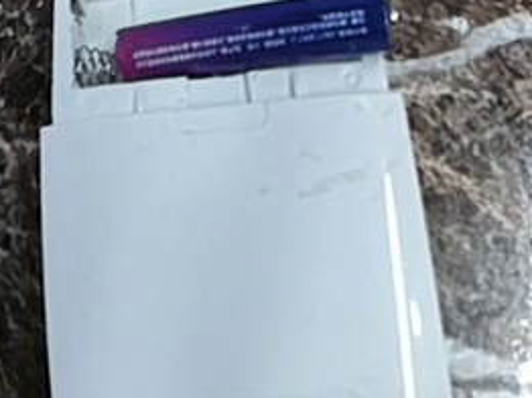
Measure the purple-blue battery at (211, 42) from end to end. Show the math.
True size ≈ 4.1 cm
Endpoints: (114, 56), (388, 18)
Size in the image = √((388 − 114)² + (56 − 18)²) = 277 px
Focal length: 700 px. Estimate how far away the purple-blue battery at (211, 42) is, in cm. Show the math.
Distance = focal length × true size ÷ size in the image = 700 × 4.1 ÷ 277 = 10.4 cm
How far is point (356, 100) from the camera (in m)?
0.100
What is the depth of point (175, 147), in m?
0.098
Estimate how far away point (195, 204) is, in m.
0.095
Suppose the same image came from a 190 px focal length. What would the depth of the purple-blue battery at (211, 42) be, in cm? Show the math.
Distance = focal length × true size ÷ size in the image = 190 × 4.1 ÷ 277 = 2.8 cm
